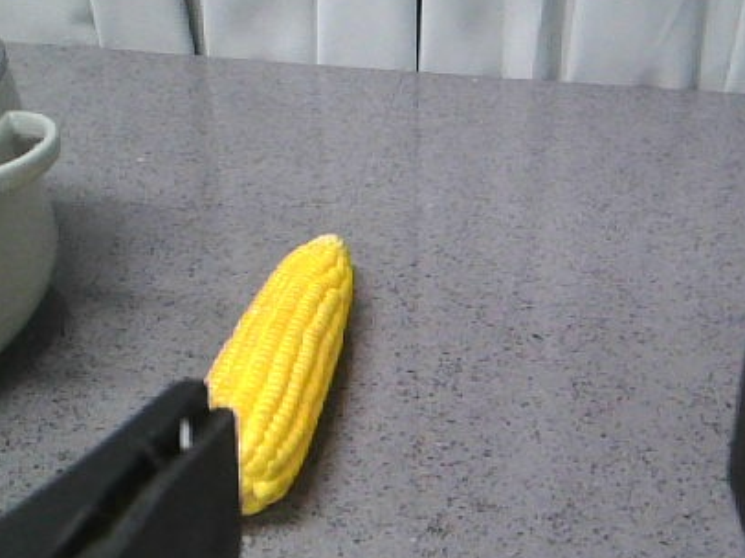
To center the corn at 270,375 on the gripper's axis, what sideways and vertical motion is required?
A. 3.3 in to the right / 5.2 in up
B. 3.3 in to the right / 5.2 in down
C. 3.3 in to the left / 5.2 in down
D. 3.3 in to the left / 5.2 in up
C
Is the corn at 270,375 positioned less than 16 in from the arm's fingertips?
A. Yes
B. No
A
